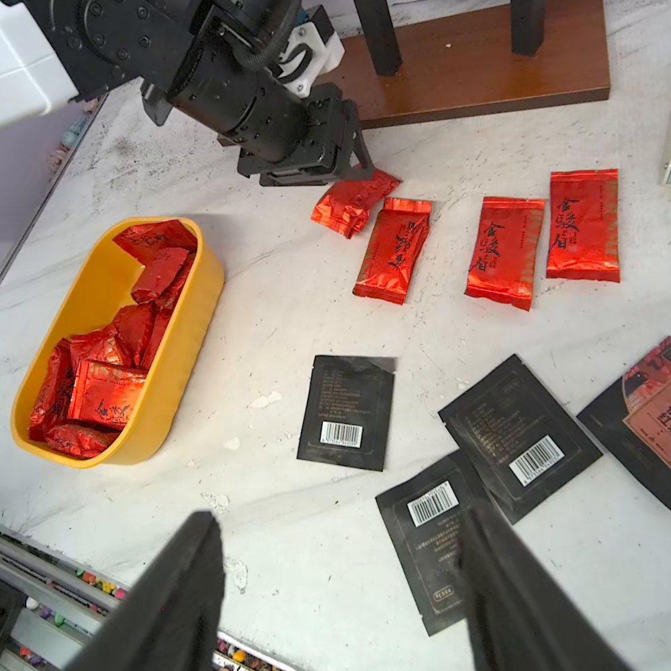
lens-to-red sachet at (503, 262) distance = 39 cm
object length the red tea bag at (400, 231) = 10 cm
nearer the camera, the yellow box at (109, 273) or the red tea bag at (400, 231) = the red tea bag
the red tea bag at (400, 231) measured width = 5 cm
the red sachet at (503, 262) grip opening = 5 cm
